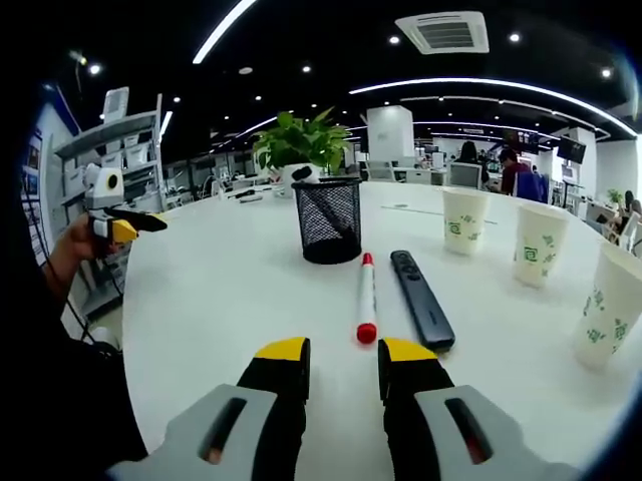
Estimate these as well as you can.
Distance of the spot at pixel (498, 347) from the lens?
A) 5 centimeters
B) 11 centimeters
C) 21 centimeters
B
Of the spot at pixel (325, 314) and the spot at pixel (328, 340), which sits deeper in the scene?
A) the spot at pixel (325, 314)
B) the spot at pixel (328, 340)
A
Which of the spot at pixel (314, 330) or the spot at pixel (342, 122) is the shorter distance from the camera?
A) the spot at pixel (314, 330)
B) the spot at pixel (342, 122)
A
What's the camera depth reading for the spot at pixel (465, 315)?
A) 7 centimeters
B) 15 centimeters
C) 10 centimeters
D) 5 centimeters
B
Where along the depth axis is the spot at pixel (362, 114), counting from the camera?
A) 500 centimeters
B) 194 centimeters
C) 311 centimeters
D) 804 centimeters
A
